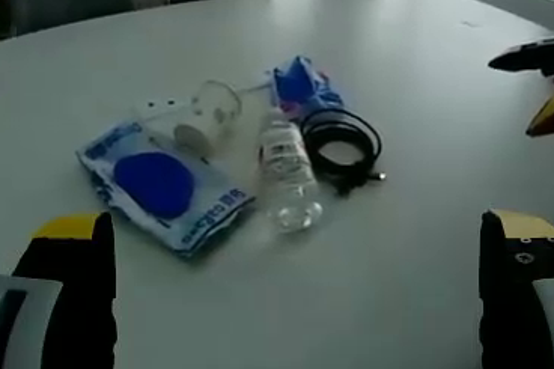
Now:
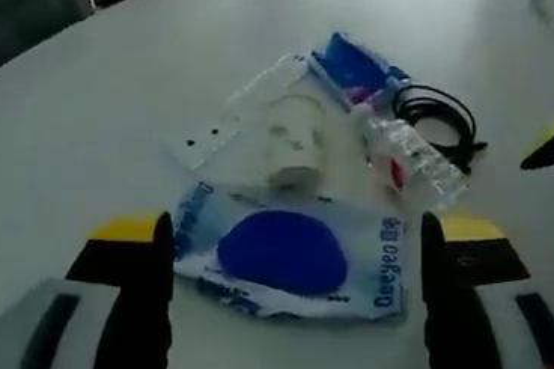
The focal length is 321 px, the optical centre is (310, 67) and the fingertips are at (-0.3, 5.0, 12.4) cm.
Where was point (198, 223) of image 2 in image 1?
[117, 143]
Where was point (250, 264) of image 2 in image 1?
[129, 178]
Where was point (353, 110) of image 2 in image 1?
[269, 111]
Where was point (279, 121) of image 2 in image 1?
[198, 95]
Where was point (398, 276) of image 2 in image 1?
[207, 226]
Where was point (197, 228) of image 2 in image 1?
[115, 146]
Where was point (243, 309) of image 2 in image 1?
[103, 196]
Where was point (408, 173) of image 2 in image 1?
[265, 160]
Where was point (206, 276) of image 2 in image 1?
[99, 173]
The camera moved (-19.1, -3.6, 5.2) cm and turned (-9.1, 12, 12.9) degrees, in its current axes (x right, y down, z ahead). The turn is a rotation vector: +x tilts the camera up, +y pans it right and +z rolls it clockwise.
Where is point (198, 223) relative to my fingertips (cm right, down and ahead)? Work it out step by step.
Same point in image 1: (117, 143)
Lens distortion: too large to triangulate
Estimated depth ≈ 25.5 cm
Right of the camera ≈ -10.2 cm
Down from the camera ≈ 14.2 cm
From the fingertips = (right, down, depth) - fingertips = (-10.2, 14.2, 25.5) - (-0.3, 5.0, 12.4) = (-9.9, 9.2, 13.1) cm
Would closing now pinch that exact spot? no
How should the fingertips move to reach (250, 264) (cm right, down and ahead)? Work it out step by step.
Same point in image 1: (129, 178)
Lens distortion: too large to triangulate
Estimated depth ≈ 23.2 cm
Right of the camera ≈ -5.1 cm
Down from the camera ≈ 16.7 cm
From the fingertips = (right, down, depth) - fingertips = (-5.1, 16.7, 23.2) - (-0.3, 5.0, 12.4) = (-4.8, 11.7, 10.8) cm
Would closing now pinch that exact spot? no
